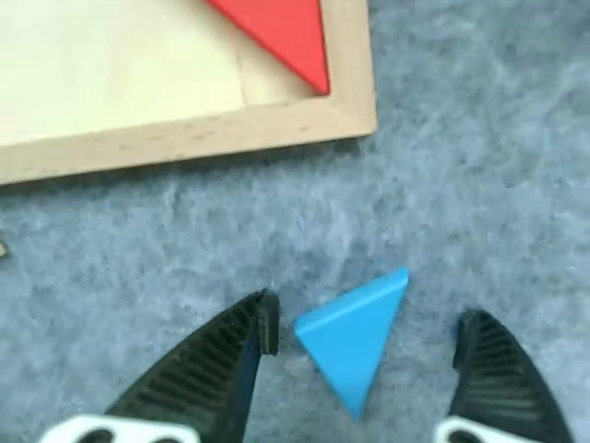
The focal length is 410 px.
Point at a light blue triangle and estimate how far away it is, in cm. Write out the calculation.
Position in the image: (355, 333)
Endpoints: (302, 315), (384, 344)
Size in pixels = sqrt((384 - 302)^2 + (344 - 315)^2) = 87 px
Actual size ≈ 2.3 cm
Distance from the camera = focal length * actual size / size in pixels = 410 * 2.3 / 87 = 10.8 cm
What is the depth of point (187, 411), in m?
0.08
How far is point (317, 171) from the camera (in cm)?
10.5
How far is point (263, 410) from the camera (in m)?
0.13
